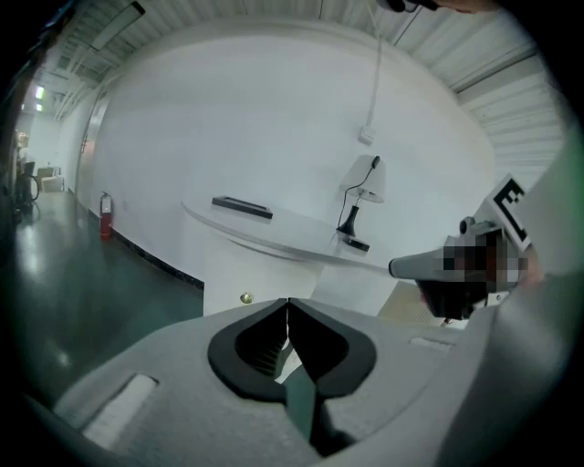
[request] Give the depth of the small brass knob near 245,296 relative to the camera. Roughly is fine. Reply in plain English.
[reply] About 28cm from the camera.
[request] What is the depth value of the surface at 228,285? Roughly is fine. Reply in plain English.
[reply] I'd say 29cm.
[request] Which object has the greater depth, the surface at 312,286 or the surface at 351,291? Reply in plain English.
[reply] The farther one is the surface at 351,291.
[request] Can you see whether the surface at 351,306 or the surface at 344,149 is farther from the camera? Reply in plain English.
[reply] The surface at 351,306 is the more distant one.
[request] Report the depth value at the surface at 209,118. Roughly is fine. Reply in plain English.
[reply] Roughly 66cm.
[request] From this vantage point, how far off is the surface at 182,144? Roughly is fine. Reply in plain English.
[reply] The depth is 69cm.
